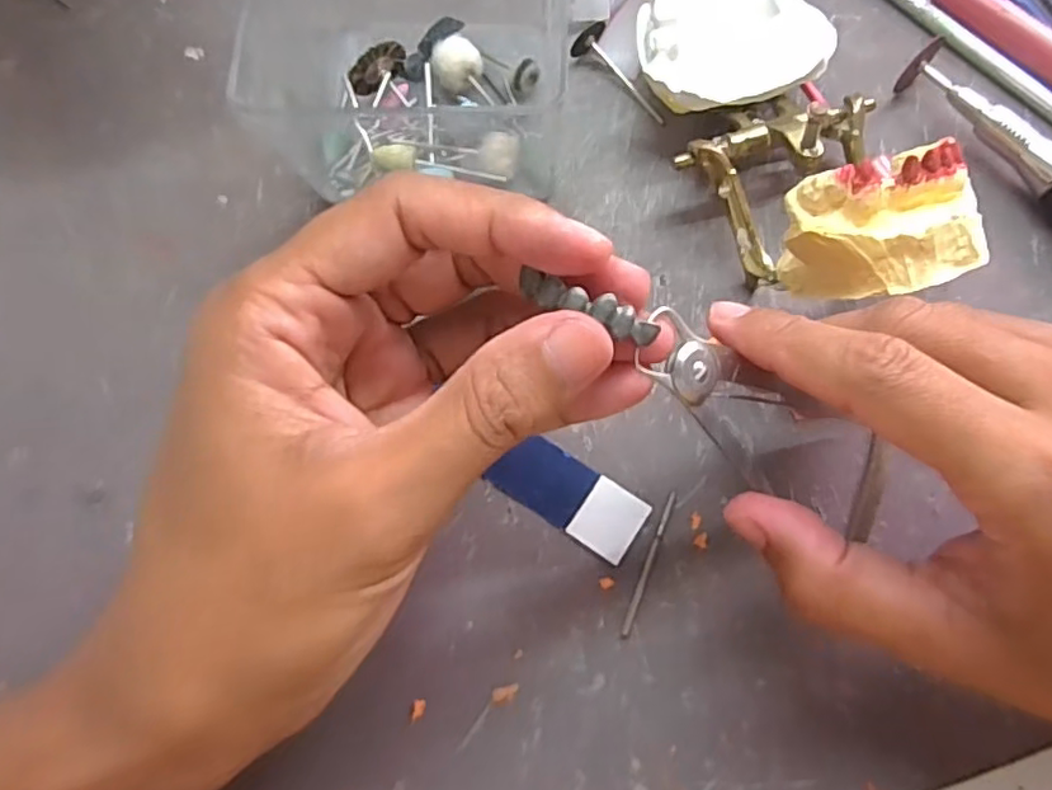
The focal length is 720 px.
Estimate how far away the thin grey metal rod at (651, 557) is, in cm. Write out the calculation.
Endpoints: (672, 492), (623, 639)
Real span ≈ 4.7 cm
Span in the image = √((672 − 623)² + (639 − 492)²) = 155 px
Distance = focal length × real span ÷ span in the image = 720 × 4.7 ÷ 155 = 21.8 cm
